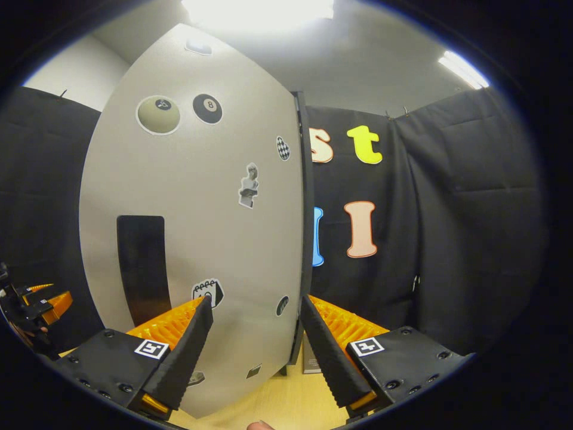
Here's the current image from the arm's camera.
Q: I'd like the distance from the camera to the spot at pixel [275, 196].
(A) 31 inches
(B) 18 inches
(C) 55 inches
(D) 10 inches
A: D
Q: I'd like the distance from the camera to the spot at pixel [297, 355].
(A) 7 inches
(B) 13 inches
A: B
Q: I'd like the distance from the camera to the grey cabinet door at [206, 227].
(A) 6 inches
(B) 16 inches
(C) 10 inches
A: A
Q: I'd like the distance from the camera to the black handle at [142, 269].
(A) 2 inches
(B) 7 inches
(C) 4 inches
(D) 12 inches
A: C
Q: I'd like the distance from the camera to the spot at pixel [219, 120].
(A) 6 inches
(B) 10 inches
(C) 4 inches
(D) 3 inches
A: A
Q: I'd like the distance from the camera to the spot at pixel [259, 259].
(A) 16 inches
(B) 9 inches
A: B
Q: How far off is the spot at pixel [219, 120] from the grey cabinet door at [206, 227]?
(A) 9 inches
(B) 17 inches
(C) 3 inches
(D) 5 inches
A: D
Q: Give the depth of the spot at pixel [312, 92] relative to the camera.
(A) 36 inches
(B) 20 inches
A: A
